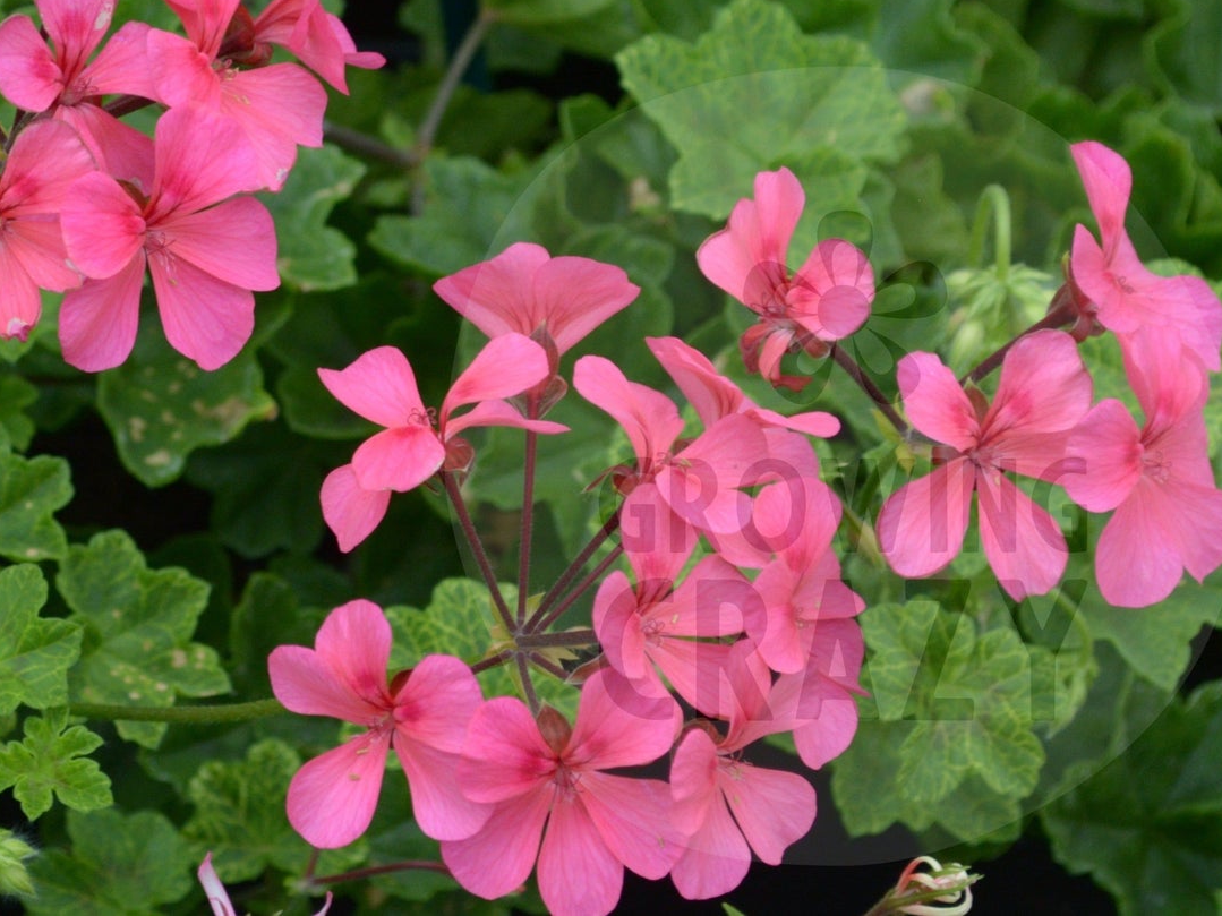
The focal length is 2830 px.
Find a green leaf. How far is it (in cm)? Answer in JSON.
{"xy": [765, 106], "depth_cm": 60.4}
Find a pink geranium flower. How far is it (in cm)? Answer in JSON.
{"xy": [1151, 482], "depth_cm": 46.4}
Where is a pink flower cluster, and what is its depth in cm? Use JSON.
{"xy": [58, 92], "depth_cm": 46.6}
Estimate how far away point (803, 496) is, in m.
0.45
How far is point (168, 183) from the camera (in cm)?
46.0
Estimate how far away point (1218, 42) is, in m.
0.77
